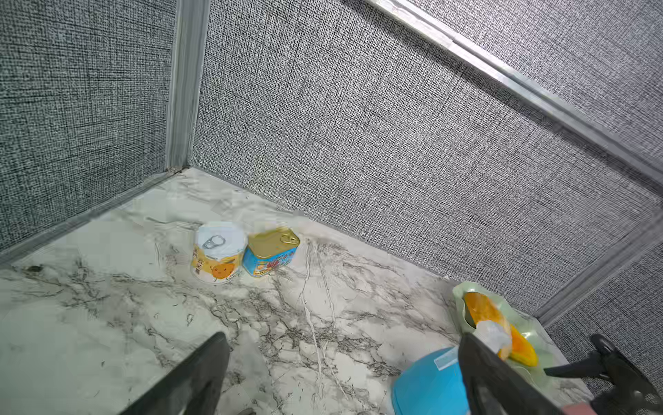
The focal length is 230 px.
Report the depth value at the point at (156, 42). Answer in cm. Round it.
I'd estimate 43 centimeters.
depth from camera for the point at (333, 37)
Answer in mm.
The camera is 473 millimeters from the point at (333, 37).
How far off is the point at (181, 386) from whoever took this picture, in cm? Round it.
That's 7 centimeters.
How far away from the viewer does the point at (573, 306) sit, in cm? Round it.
About 68 centimeters from the camera.
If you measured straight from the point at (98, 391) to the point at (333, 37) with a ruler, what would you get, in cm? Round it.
It comes to 60 centimeters.
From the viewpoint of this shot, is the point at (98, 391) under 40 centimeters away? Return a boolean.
true
